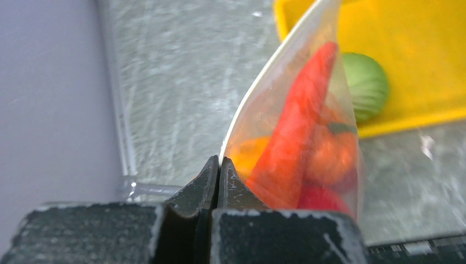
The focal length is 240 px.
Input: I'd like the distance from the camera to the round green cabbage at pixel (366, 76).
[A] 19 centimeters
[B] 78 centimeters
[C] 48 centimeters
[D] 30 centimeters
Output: D
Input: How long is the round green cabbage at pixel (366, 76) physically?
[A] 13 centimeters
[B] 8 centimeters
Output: B
